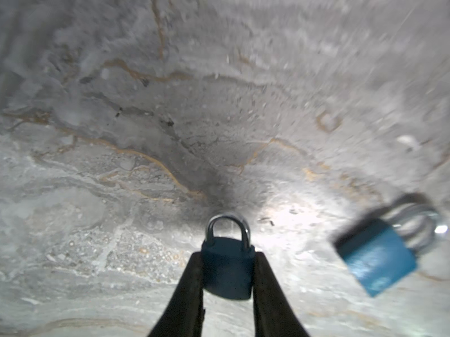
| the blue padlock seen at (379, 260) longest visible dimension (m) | 0.06 |
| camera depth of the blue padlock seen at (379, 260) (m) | 0.11 |
